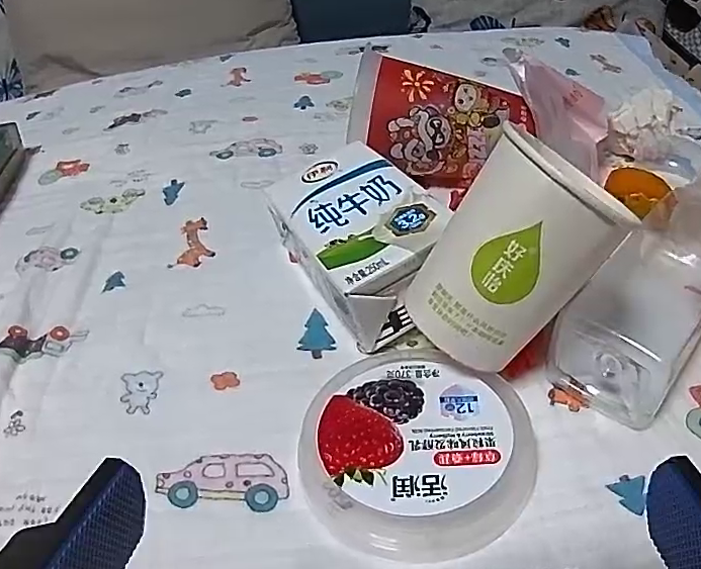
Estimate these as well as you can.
The depth of the white cartoon-print cloth seen at (9, 401) is 10.8 in.
The point at (534, 524) is at a depth of 8.4 in.
From where the picture was taken, the point at (483, 451) is about 8.6 in away.
distance from the point at (238, 463) to the white cartoon-print cloth seen at (9, 401) is roughly 5.1 in
The 3D distance between the point at (483, 451) and the point at (534, 524) comes to 1.4 in.
In this image, the depth of the point at (599, 66) is roughly 22.5 in.
The point at (453, 357) appears at a camera distance of 9.4 in.
Relative to the camera, the point at (238, 463) sits at a depth of 9.6 in.
